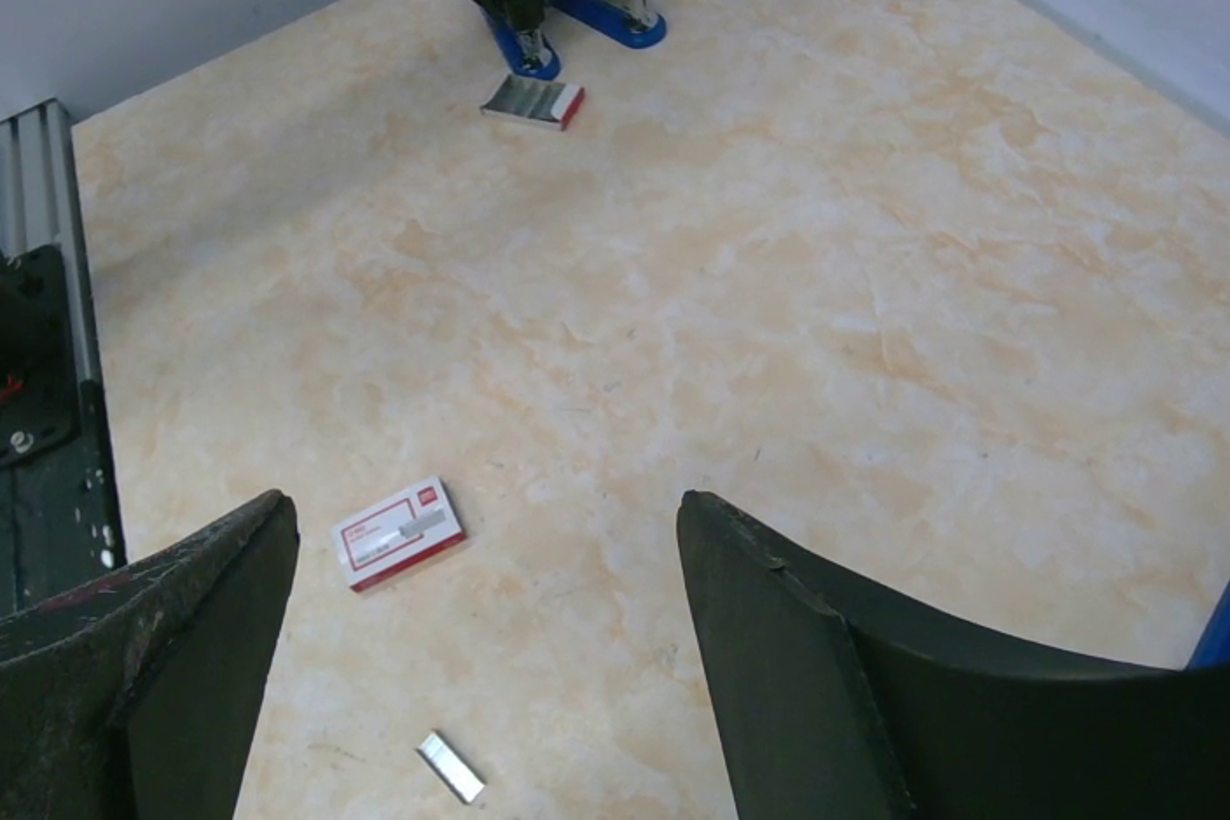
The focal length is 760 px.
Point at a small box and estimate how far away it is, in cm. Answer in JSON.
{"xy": [404, 530], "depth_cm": 41.6}
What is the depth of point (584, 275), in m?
0.49
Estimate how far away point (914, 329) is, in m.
0.42
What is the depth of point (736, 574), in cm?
11.5
